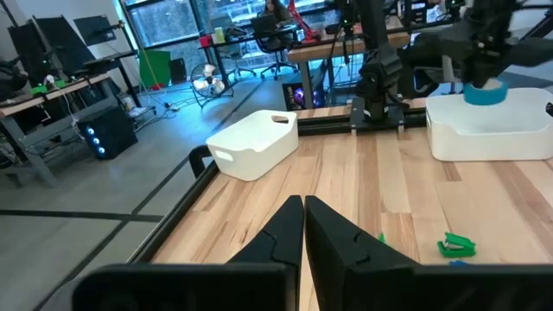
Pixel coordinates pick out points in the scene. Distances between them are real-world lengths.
how far between the point at [249, 27] and the point at [144, 46]
Answer in a sentence.

They're about 7.0 feet apart.

How far away from the viewer does the point at [123, 45] sit? Tell me briefly.

Somewhere near 13.5 feet.

What's the distance between the point at [172, 91] and the point at [123, 45]? Tell me briefly.

Best guess: 4.0 feet.

How far into the scene is the point at [172, 91], counting from the camera? Tell me briefly.

17.1 feet from the camera.

Given the point at [153, 216] and the point at [261, 243], return the one closer to the camera. Answer in a sentence.

The nearer one is the point at [261, 243].

Does the gap between the lens and the point at [243, 293] exceed 0.05 feet? (yes/no)

yes

